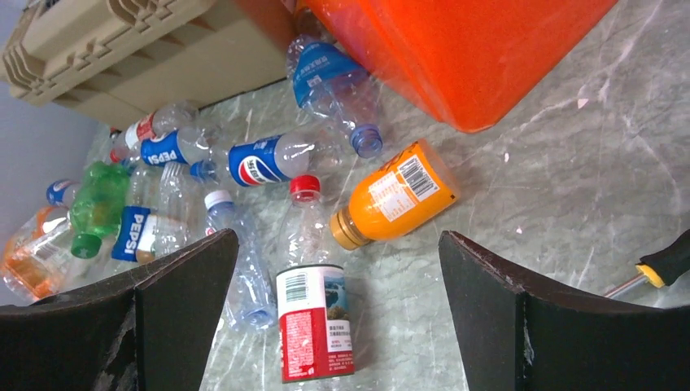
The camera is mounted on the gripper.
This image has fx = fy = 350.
- If the yellow-handled screwdriver seen at <662, 266> is dragged toward the small orange bottle seen at <408, 191>, which side of the yellow-handled screwdriver seen at <662, 266> leads, left or right?
- Left
- Which half of the photo would a careless crop have to discard to lose the yellow-handled screwdriver seen at <662, 266>, left or right?
- Right
- A scan reads the image's pixels row by row starting from the top. Which does it reach first, the yellow-handled screwdriver seen at <662, 266> or the small orange bottle seen at <408, 191>?
- The small orange bottle
